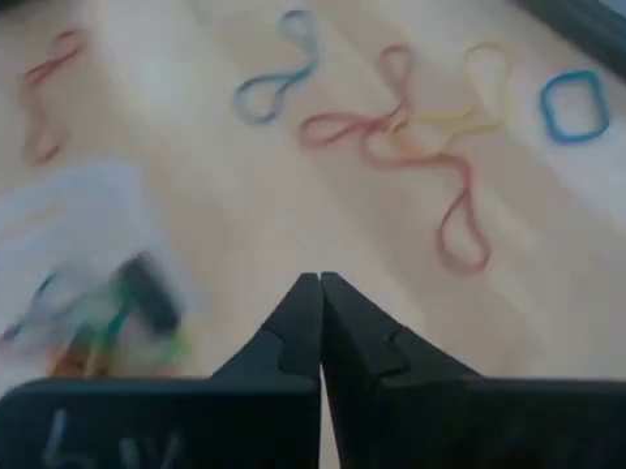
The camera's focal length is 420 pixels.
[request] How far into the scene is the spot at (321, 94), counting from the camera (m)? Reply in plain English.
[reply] It's about 0.346 meters away.
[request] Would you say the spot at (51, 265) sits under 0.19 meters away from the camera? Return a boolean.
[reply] false
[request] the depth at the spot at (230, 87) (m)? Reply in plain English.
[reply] 0.349 meters, roughly.
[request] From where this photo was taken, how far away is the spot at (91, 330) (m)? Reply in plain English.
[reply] 0.253 meters.
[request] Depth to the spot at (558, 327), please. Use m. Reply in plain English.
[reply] About 0.263 meters from the camera.
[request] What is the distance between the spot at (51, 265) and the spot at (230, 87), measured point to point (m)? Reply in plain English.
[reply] Approximately 0.197 meters.
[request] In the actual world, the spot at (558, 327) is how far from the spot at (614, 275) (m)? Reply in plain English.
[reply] approx 0.053 meters
